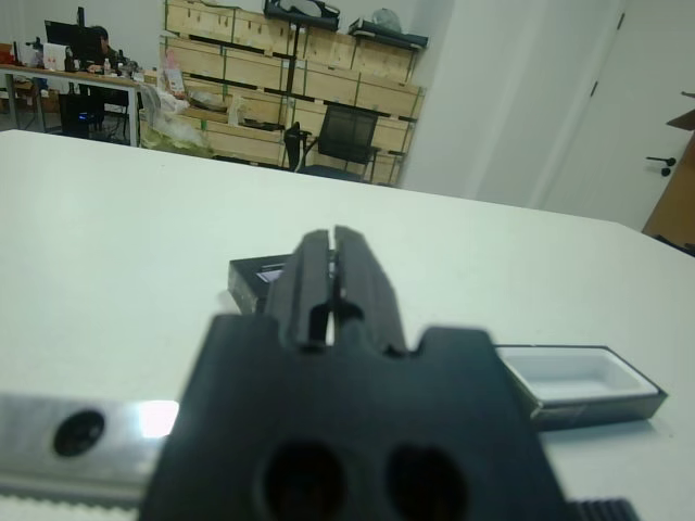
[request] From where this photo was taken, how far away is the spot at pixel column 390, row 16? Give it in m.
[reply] 2.66 m
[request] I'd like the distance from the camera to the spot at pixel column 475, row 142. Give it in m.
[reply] 2.52 m
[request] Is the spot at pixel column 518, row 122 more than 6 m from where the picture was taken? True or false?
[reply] False
